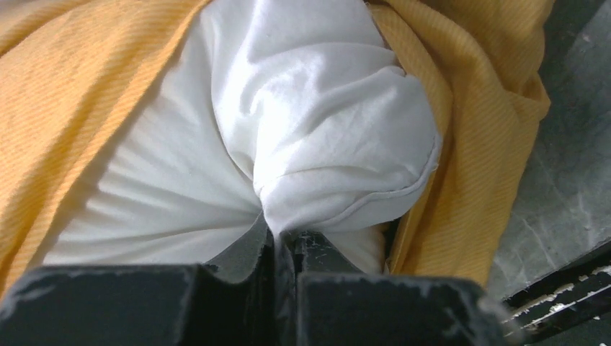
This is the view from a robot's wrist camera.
What depth does the camera see the surface at x=194, y=116 at? 13.5 cm
Tell me if the surface at x=509, y=52 is farther away than the surface at x=281, y=204. Yes
What's the distance from my viewpoint to the surface at x=204, y=189? 14.0 cm
Q: distance between the surface at x=194, y=116 and the surface at x=59, y=175? 7.4 cm
